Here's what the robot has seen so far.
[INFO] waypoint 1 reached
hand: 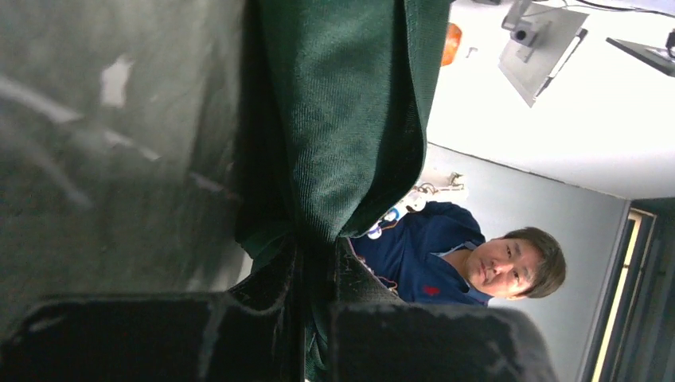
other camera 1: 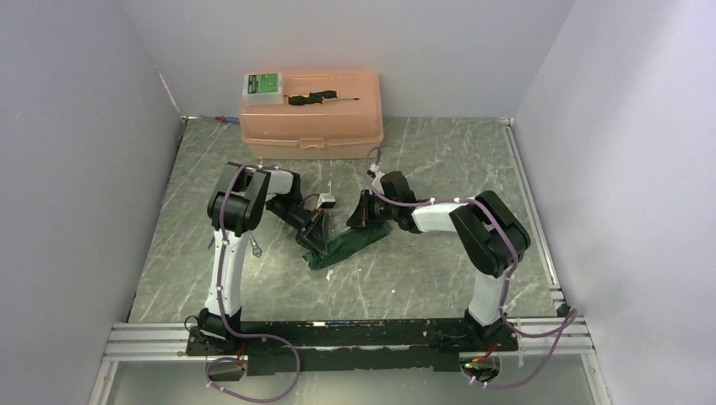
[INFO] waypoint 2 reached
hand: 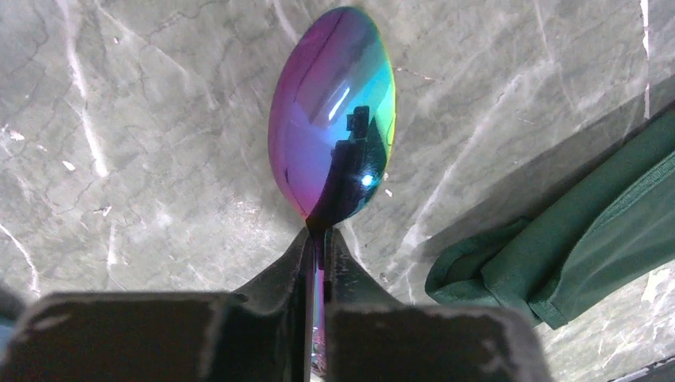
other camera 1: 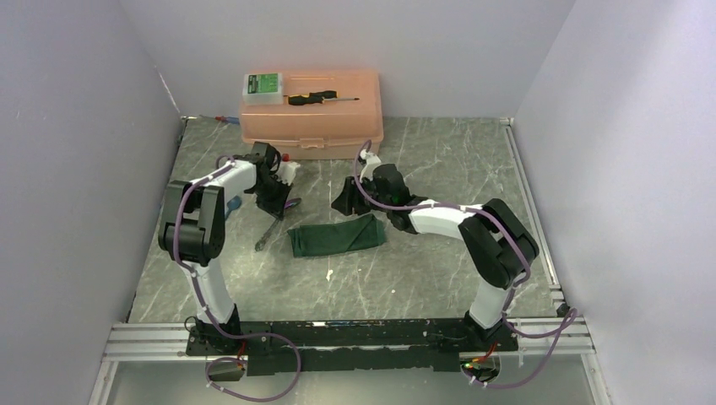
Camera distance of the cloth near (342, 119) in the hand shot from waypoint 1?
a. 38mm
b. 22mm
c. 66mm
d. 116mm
d.
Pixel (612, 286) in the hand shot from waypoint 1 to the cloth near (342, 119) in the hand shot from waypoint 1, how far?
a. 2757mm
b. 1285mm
a.
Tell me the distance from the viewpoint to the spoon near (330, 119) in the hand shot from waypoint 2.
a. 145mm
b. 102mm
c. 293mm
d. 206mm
b.
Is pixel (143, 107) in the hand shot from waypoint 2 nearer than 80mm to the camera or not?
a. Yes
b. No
b.
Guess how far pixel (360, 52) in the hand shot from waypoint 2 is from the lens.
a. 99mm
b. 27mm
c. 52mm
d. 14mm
a.
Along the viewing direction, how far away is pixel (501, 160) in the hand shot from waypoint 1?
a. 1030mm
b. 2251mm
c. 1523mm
b.
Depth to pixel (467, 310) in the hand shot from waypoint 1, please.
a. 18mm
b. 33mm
b.
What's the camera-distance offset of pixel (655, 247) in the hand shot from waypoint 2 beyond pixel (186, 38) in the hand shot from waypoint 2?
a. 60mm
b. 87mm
a.
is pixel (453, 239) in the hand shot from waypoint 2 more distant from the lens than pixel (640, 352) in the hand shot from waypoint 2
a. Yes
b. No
b.
